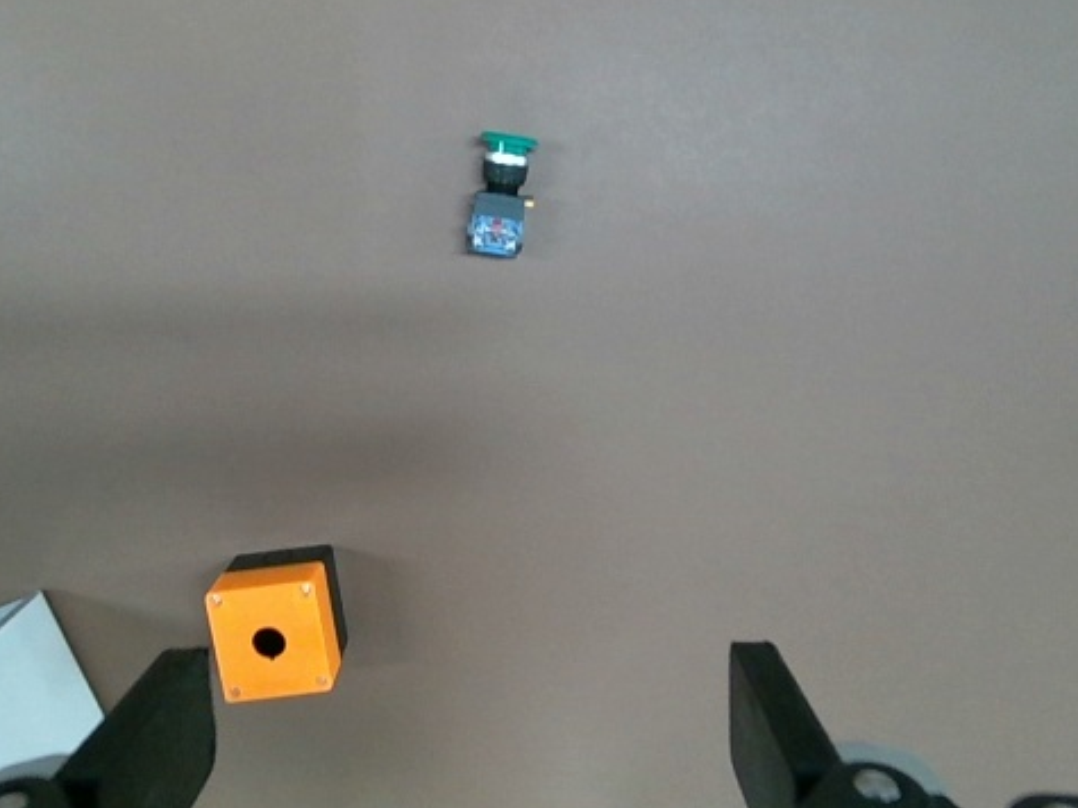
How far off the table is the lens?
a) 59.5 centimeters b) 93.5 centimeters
a) 59.5 centimeters
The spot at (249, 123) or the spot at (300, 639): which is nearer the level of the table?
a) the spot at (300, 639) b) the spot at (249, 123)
b) the spot at (249, 123)
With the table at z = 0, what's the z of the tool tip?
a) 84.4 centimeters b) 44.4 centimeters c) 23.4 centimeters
b) 44.4 centimeters
